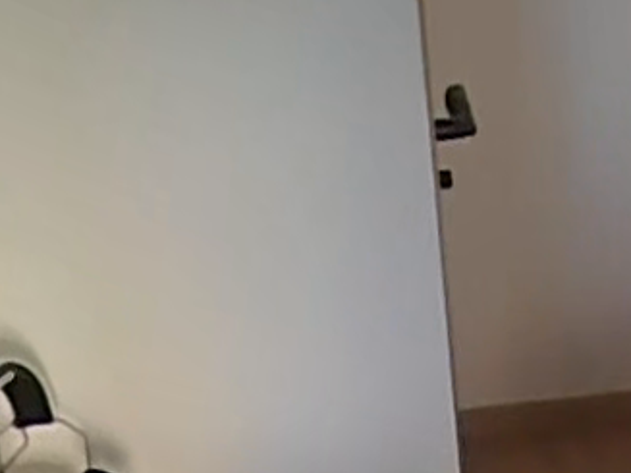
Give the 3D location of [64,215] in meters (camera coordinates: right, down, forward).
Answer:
(-0.204, -0.016, 1.056)

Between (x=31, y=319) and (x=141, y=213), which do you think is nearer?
(x=141, y=213)

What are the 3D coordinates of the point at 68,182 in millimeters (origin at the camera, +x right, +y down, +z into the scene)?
(-193, -42, 1021)

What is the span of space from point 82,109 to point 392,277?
12.15 inches

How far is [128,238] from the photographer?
3.539ft

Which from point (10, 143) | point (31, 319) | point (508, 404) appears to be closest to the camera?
point (10, 143)

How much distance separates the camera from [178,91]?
913 millimetres

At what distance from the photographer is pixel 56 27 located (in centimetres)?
89.2

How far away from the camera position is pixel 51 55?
3.013ft

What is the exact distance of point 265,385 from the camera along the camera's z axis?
1.215 meters

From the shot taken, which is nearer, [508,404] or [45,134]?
[45,134]

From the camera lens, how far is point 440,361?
3.928ft

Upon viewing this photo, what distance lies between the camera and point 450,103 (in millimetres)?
1431

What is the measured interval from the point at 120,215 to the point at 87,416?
11.98 inches

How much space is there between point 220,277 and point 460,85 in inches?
17.18

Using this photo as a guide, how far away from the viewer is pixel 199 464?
51.04 inches

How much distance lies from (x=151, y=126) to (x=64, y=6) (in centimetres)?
11.7

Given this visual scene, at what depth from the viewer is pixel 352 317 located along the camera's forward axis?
45.17 inches

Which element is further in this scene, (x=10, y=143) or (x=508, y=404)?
(x=508, y=404)

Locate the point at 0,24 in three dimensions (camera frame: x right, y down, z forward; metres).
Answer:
(-0.215, -0.145, 0.898)

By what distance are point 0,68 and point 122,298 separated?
0.899 feet

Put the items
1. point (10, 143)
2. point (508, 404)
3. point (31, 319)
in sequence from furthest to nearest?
point (508, 404) → point (31, 319) → point (10, 143)

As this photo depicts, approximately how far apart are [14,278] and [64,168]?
6.44 inches
